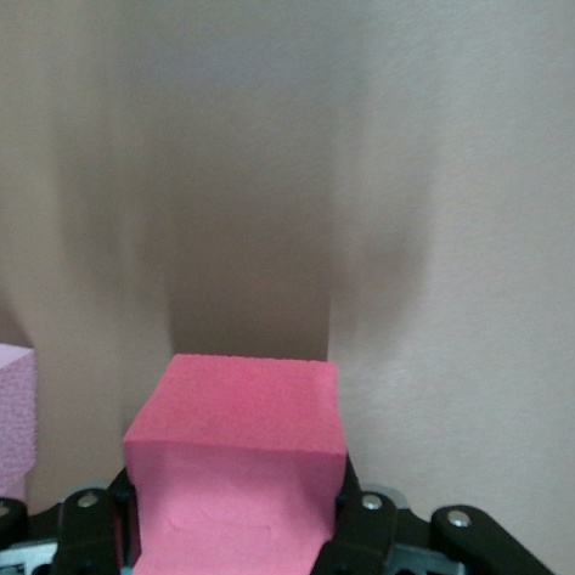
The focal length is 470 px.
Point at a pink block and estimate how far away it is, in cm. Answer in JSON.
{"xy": [237, 446], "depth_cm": 12.2}
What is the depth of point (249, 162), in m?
0.180
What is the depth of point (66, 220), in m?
0.196
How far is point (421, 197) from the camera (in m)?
0.174
